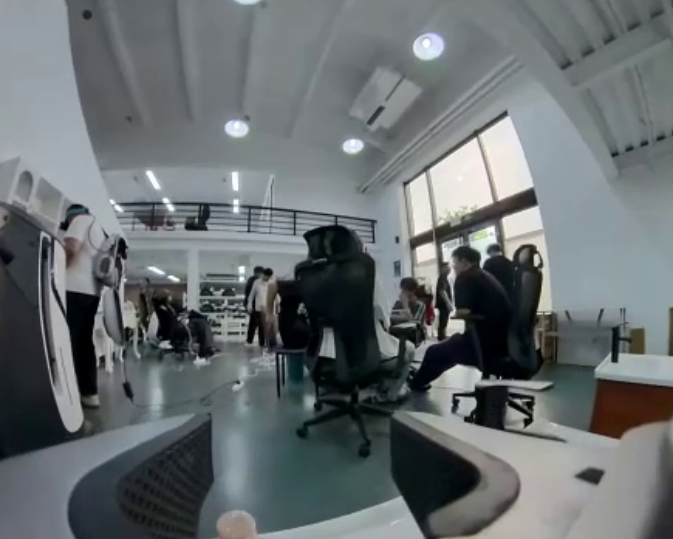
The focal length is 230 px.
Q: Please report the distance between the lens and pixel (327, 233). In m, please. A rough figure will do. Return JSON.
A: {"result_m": 1.18}
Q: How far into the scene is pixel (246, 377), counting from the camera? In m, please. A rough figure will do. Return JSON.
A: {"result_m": 2.28}
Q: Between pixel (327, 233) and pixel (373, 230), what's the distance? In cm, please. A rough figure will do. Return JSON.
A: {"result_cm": 595}
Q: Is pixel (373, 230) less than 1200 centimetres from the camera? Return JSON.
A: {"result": true}
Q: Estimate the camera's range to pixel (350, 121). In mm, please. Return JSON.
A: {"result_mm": 5645}
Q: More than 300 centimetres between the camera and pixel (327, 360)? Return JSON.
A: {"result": false}
